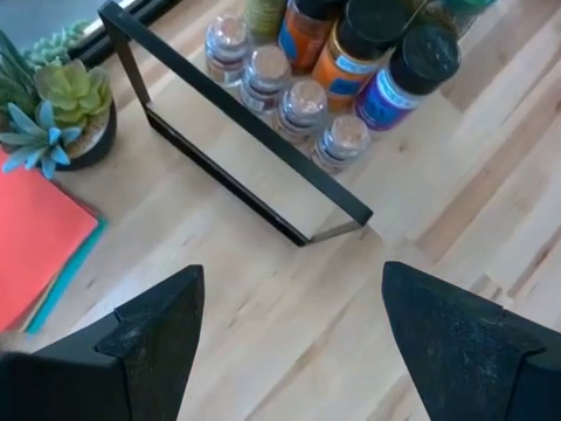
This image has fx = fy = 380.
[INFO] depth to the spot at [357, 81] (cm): 30
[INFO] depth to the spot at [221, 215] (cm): 38
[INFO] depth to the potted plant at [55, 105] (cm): 30
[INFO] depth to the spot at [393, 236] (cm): 41
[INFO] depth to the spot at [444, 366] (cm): 8
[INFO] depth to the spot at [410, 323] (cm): 9
